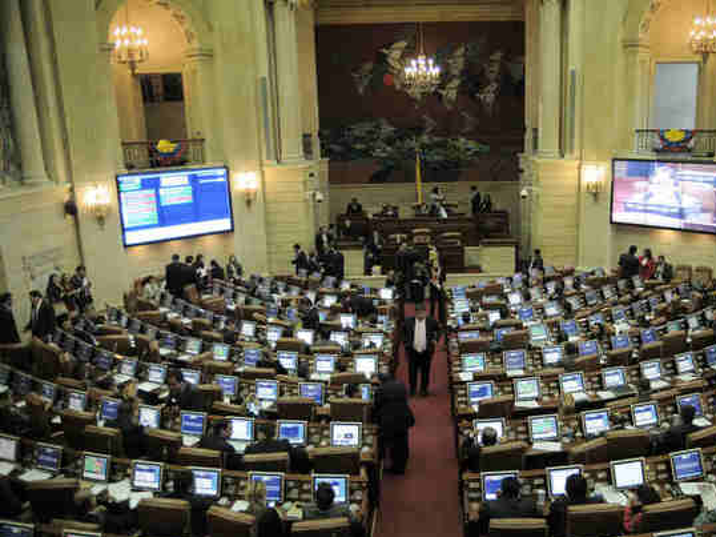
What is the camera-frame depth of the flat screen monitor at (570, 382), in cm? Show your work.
Edge pixels: (559, 382), (585, 382)
Real span parallel to the image plane ≈ 41.6 cm
Span in pixels = 585 − 559 = 26 px
Focal length ≈ 640 px
Depth = focal length × real span / span in pixels = 640 × 41.6 / 26 = 1024.0 cm
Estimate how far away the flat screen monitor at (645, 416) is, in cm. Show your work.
Edge pixels: (631, 414), (659, 414)
Real span parallel to the image plane ≈ 35.3 cm
Span in pixels = 659 − 631 = 28 px
Depth = focal length × real span / span in pixels = 640 × 35.3 / 28 = 806.9 cm
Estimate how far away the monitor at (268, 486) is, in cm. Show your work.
Edge pixels: (248, 479), (284, 479)
Real span parallel to the image plane ≈ 36.8 cm
Span in pixels = 284 − 248 = 36 px
Depth = focal length × real span / span in pixels = 640 × 36.8 / 36 = 654.2 cm
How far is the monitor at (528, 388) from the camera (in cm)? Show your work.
Edge pixels: (513, 388), (540, 388)
Real span parallel to the image plane ≈ 37.4 cm
Span in pixels = 540 − 513 = 27 px
Depth = focal length × real span / span in pixels = 640 × 37.4 / 27 = 886.5 cm
